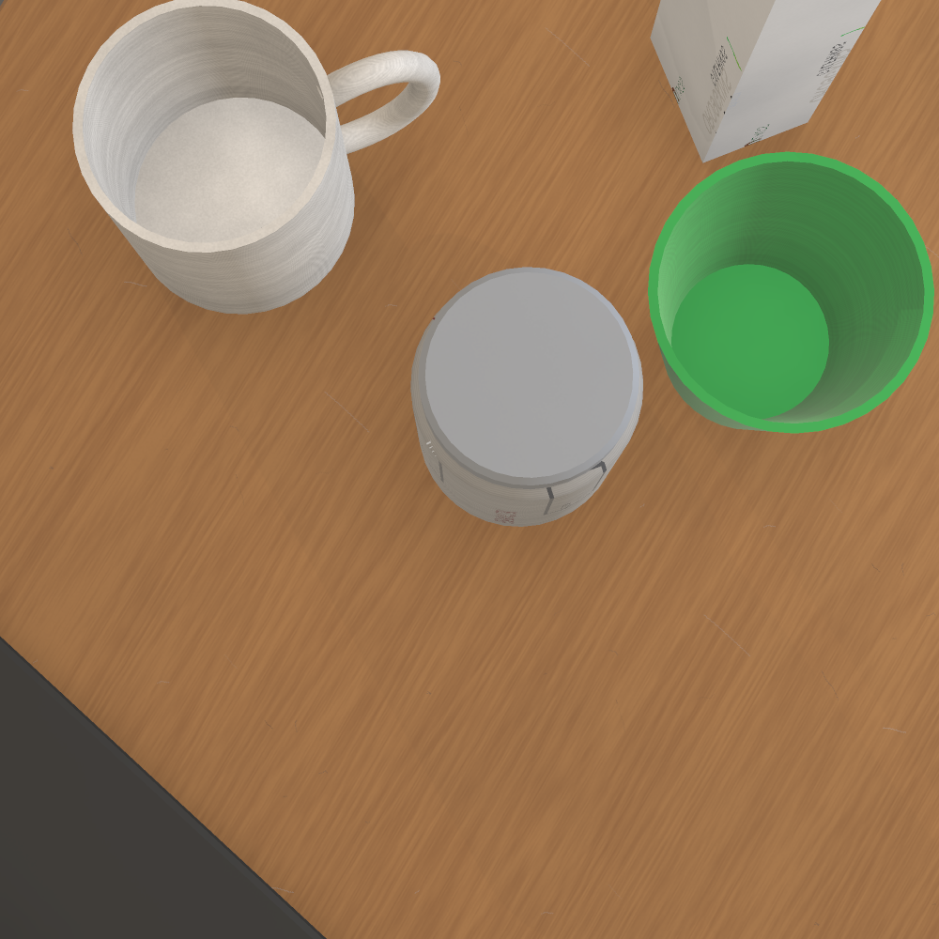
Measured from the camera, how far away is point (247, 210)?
2.199 ft

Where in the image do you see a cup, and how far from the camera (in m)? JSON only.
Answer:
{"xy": [789, 294], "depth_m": 0.667}

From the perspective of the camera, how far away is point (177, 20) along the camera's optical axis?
1.945ft

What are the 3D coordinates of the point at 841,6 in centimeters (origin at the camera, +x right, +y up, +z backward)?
(10.6, 13.2, -54.7)

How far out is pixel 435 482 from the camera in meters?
0.664

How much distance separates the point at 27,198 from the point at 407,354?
0.477ft

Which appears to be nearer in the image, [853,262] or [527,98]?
[853,262]

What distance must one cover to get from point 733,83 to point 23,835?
33.8cm

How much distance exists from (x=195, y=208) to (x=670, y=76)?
0.568 ft

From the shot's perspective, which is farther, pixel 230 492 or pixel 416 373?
pixel 230 492

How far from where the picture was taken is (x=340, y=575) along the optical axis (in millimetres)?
660

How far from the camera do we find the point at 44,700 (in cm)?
64.5

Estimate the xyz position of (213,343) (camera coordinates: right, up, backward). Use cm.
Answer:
(-8.9, 4.4, -66.9)

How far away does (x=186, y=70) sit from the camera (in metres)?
0.637

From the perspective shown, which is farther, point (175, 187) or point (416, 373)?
point (175, 187)

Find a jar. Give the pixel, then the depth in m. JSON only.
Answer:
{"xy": [525, 394], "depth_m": 0.550}

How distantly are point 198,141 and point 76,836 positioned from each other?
0.243 metres

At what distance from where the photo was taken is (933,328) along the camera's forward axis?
67.0 cm

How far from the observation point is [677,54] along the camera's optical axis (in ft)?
2.133
